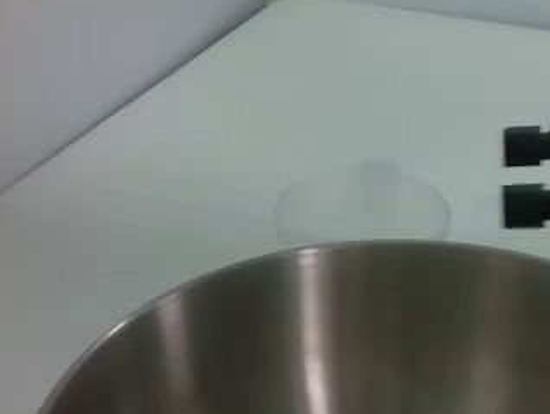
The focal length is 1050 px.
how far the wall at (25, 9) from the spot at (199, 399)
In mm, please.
~307mm

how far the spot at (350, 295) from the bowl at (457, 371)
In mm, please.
~49mm

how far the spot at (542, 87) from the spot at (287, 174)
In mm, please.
~206mm

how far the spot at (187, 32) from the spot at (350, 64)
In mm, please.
~116mm

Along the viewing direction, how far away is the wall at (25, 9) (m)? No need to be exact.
~0.58m

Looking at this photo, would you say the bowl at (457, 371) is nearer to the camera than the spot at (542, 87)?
Yes

